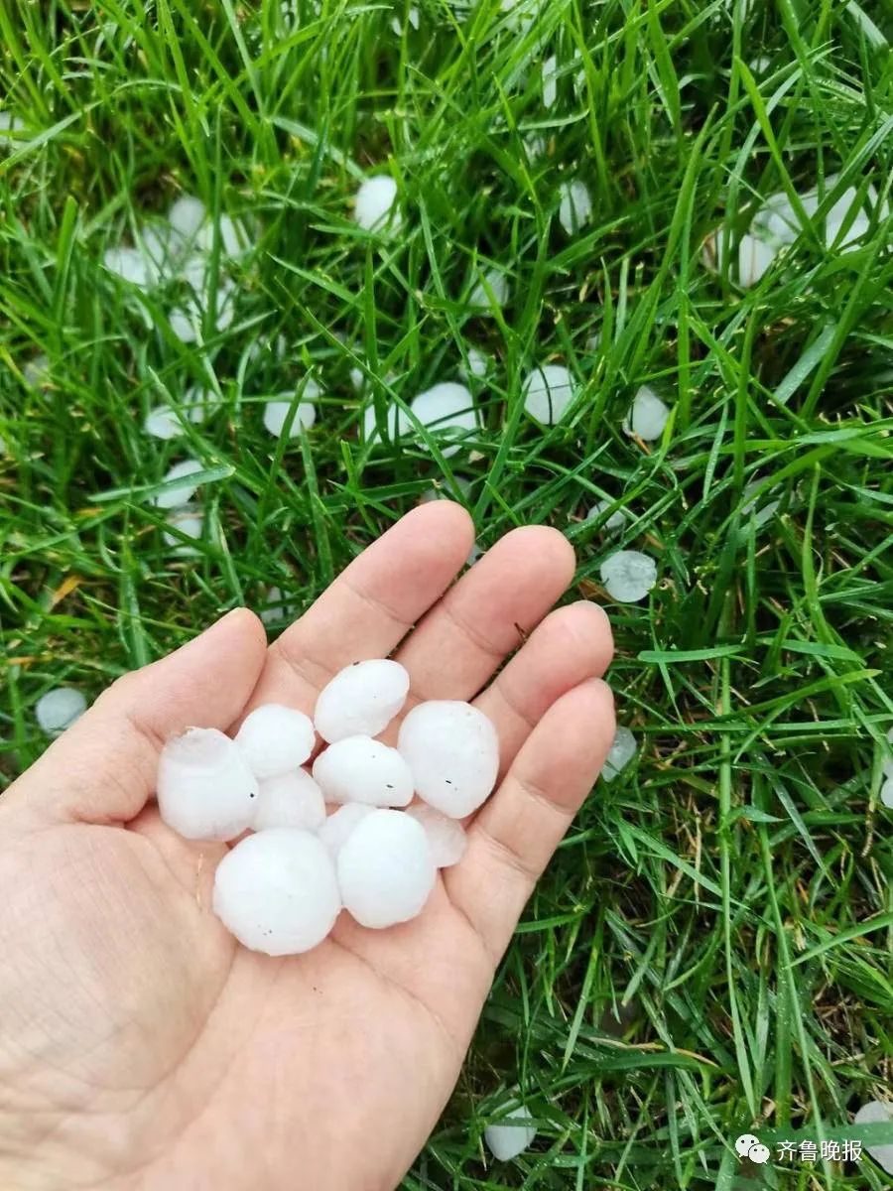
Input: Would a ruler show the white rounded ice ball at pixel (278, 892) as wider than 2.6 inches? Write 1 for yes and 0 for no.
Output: 0
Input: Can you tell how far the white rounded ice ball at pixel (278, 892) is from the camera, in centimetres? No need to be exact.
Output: Around 37 centimetres.
